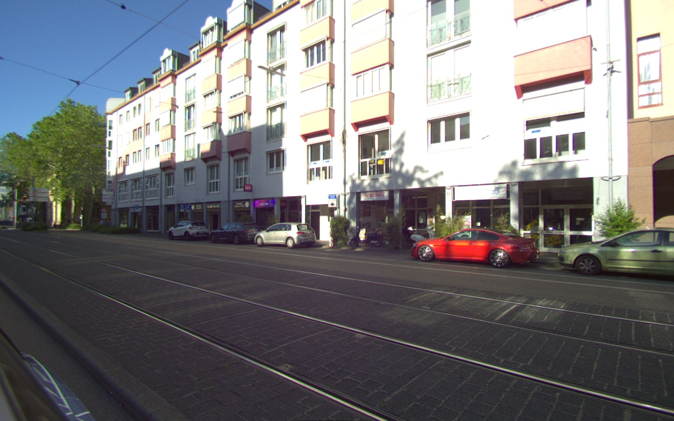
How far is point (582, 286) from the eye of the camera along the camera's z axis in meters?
10.5

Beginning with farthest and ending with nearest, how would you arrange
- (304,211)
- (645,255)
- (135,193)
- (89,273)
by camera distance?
(135,193)
(304,211)
(89,273)
(645,255)

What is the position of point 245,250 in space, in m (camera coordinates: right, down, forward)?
(-5.59, 2.58, 22.59)

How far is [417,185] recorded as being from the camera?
17.4m

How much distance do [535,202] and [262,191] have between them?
17.6 m

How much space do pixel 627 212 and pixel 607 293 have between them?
4.66m

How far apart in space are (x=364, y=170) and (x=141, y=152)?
32.2m

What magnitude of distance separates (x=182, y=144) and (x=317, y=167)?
17.0m

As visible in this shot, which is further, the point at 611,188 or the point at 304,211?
the point at 304,211

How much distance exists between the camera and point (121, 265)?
47.5 ft

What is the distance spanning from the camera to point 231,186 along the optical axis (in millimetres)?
28245

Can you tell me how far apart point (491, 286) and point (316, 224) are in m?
19.7

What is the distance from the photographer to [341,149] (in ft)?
67.6

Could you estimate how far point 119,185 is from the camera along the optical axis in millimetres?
45328

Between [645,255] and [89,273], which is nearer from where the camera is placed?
[645,255]

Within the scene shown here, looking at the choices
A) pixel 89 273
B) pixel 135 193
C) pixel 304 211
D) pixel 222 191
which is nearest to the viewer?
pixel 89 273

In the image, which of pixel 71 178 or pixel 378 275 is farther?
pixel 71 178

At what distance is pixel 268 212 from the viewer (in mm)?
25190

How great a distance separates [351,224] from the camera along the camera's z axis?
2001 centimetres

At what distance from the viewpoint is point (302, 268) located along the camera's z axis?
1462 centimetres

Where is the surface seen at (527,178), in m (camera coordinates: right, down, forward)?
(7.90, -1.22, 14.18)

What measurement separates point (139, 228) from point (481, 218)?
45.4 m

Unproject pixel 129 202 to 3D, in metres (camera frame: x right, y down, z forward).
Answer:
(-24.55, -0.79, 42.59)
